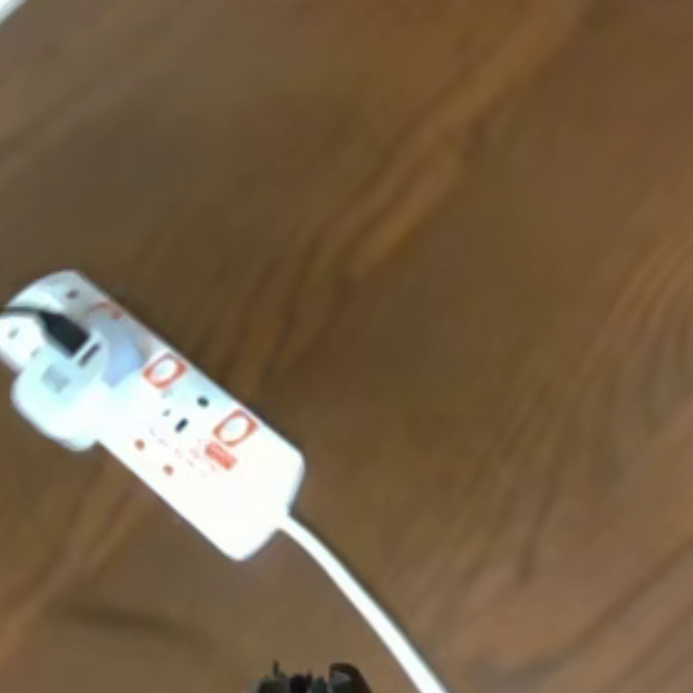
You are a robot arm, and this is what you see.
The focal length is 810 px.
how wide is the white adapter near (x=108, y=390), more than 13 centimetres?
No
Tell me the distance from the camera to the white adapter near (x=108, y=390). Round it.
~42 centimetres
